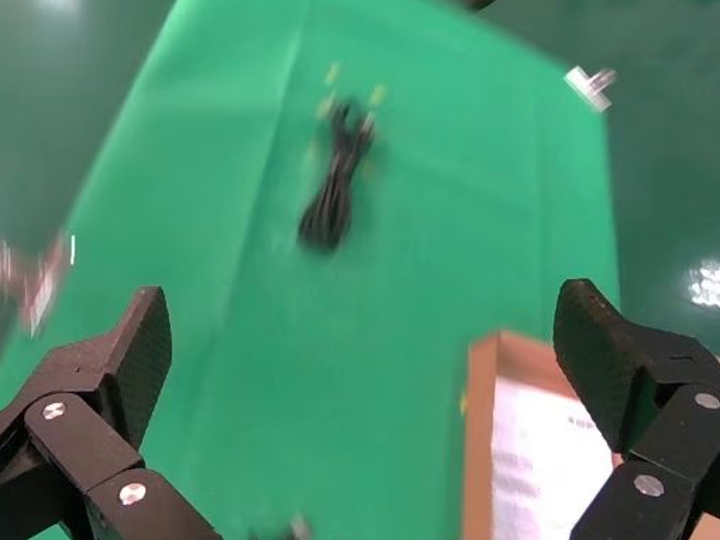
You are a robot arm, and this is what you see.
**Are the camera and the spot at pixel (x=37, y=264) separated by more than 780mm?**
no

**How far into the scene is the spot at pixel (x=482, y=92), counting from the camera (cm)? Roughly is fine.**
approx. 82cm

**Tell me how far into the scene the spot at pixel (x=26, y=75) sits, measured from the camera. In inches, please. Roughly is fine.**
approx. 22in

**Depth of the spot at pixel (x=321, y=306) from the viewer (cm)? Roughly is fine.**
approx. 57cm

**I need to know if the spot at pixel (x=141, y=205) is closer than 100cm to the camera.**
yes

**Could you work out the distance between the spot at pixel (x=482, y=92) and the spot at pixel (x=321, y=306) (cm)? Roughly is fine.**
approx. 42cm

